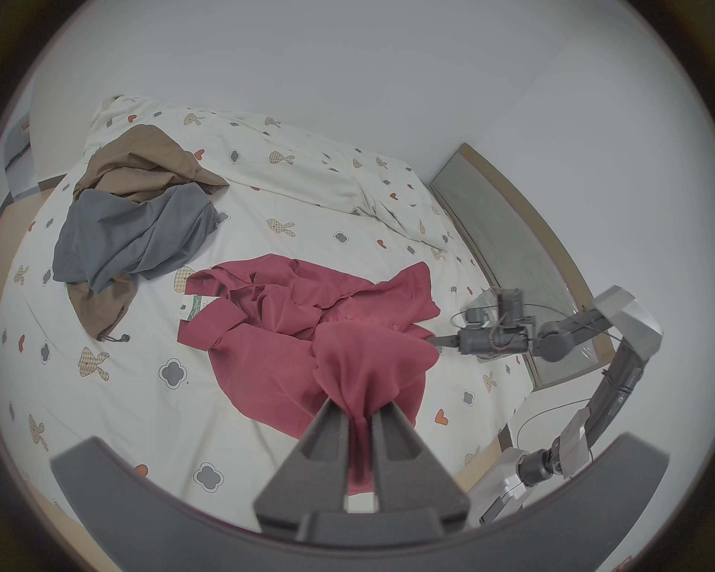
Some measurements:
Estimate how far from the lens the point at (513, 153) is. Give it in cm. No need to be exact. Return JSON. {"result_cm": 85}
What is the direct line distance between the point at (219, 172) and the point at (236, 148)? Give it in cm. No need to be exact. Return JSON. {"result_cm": 10}
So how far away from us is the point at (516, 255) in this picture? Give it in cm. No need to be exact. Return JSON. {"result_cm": 81}
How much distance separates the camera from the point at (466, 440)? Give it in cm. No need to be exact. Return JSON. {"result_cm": 38}
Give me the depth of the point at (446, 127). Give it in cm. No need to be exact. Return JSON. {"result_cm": 92}
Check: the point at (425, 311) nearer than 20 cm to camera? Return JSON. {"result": false}
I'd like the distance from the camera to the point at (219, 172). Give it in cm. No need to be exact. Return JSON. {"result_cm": 47}
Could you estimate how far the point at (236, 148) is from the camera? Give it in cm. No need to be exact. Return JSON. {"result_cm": 49}
